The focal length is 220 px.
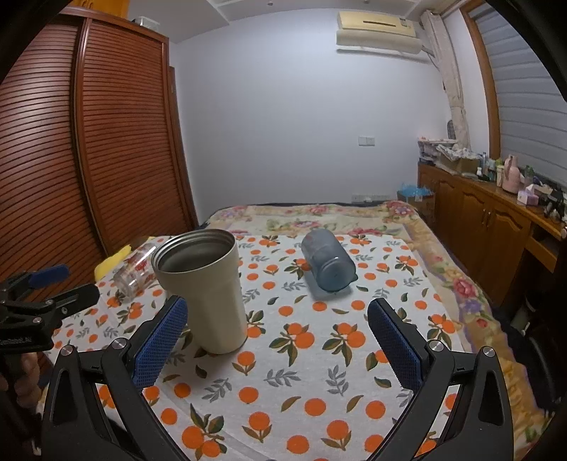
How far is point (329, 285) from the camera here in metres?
0.313

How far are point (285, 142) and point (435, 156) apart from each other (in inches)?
58.80

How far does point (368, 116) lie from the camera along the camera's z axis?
1.808m

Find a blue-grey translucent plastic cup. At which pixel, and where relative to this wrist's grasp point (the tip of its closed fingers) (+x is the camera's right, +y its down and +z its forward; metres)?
(330, 261), offset (0.073, 0.001, 0.174)

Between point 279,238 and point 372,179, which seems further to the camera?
point 372,179

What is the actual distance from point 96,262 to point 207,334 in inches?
33.94

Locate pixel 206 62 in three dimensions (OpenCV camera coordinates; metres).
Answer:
(-0.779, -1.881, 1.736)

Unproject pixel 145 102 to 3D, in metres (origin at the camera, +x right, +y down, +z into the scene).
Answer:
(-0.756, -0.756, 0.902)

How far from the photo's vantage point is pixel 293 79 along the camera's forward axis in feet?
5.761

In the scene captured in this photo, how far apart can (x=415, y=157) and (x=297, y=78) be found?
146.8 cm

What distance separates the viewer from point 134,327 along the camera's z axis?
0.266 meters

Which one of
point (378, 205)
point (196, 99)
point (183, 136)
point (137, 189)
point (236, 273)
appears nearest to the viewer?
point (236, 273)

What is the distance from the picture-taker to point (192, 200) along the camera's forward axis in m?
2.348

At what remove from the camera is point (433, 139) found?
174.6 centimetres

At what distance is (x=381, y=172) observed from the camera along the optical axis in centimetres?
204.1

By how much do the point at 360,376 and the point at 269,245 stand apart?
13.35 inches

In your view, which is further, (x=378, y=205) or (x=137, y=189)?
(x=378, y=205)

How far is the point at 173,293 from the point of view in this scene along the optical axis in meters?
0.179
